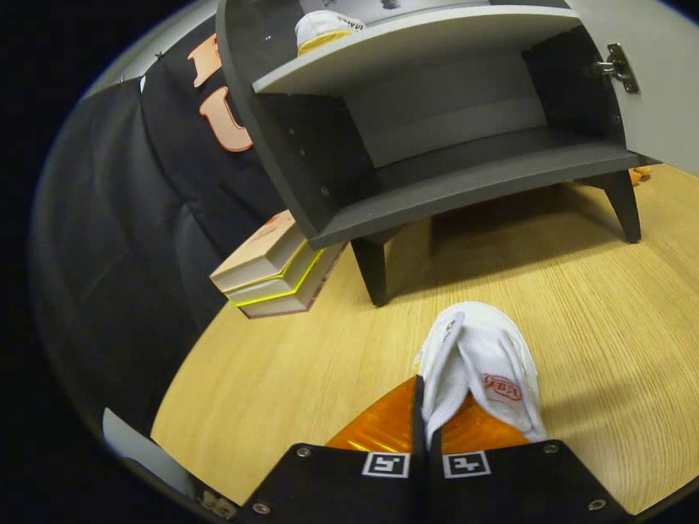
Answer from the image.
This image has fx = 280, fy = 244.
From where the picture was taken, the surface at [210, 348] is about 44.9 cm away.
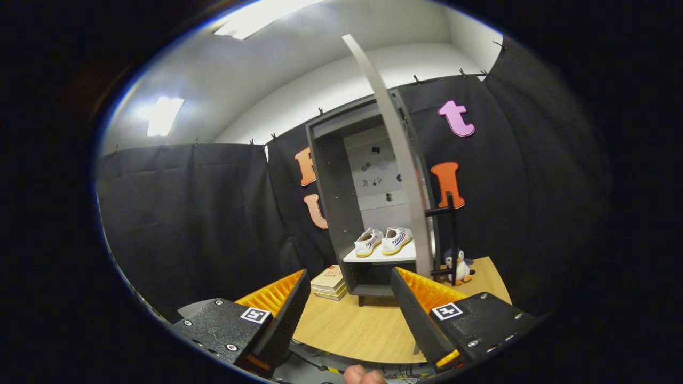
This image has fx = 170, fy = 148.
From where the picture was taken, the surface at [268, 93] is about 164.1 cm away.
